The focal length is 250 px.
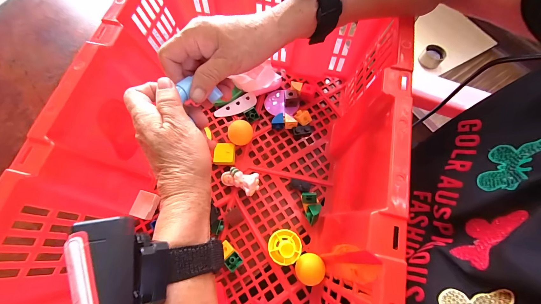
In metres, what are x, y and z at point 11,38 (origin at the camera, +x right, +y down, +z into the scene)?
(-0.537, -0.235, 0.512)

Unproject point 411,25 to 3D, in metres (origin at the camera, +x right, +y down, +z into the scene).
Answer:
(0.157, -0.141, 0.275)

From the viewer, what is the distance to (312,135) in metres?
0.401

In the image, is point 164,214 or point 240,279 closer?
point 164,214

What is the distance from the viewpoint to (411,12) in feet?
0.896

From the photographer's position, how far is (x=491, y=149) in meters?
0.220

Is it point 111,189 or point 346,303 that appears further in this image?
point 111,189

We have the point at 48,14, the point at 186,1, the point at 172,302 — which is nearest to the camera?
the point at 172,302

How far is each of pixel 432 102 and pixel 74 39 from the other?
2.240 feet

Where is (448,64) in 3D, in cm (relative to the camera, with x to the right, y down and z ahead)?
(50.3, -24.8, 69.9)

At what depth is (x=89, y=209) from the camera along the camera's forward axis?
11.65 inches

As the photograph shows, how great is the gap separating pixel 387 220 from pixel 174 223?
16.7cm

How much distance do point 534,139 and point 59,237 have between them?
449 millimetres

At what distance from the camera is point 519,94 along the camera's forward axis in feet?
0.685

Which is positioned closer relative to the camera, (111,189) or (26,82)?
(111,189)

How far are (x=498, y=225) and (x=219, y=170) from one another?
321 millimetres

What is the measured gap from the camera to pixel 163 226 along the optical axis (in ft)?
0.581

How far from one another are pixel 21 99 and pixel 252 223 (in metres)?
0.483

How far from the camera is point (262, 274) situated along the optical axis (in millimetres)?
332

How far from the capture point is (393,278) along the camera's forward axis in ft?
0.613

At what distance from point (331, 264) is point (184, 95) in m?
0.253

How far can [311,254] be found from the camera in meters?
0.319

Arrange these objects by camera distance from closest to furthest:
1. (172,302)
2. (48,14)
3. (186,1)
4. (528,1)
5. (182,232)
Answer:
(172,302), (182,232), (528,1), (186,1), (48,14)
